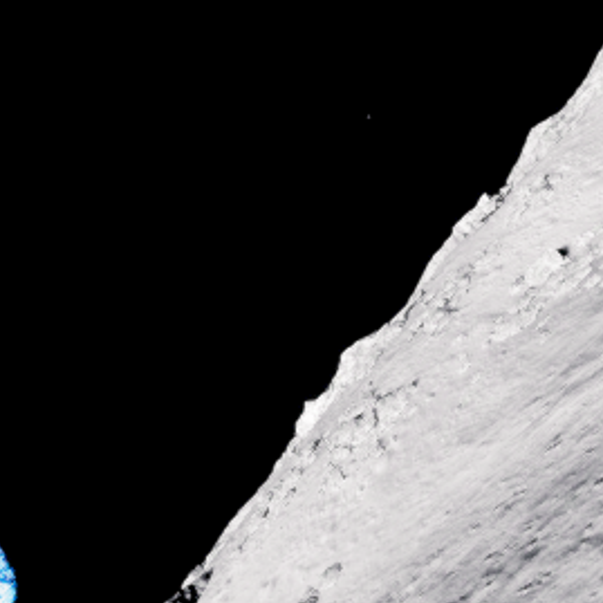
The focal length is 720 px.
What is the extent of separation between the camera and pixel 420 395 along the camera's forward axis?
39.2 m

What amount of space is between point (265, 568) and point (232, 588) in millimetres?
4455

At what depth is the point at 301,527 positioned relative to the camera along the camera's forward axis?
41.1m

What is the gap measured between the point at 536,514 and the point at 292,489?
97.7 ft

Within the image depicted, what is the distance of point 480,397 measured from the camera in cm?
3313

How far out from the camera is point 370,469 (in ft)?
125

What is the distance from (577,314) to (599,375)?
341 inches

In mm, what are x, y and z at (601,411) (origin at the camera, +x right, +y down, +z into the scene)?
(9195, 3355, 20608)

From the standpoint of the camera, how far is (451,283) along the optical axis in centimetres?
4893

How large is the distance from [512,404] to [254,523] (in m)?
25.0

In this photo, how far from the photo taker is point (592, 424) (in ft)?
67.1

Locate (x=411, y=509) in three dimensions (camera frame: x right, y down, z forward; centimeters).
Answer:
(498, 902, 3104)

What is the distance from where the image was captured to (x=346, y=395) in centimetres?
5409

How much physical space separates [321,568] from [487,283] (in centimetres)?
1993

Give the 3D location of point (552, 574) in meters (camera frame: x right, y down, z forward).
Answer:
(5.69, 6.13, 15.48)

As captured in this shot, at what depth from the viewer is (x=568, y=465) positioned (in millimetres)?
19785

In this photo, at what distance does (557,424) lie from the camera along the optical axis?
23584 millimetres
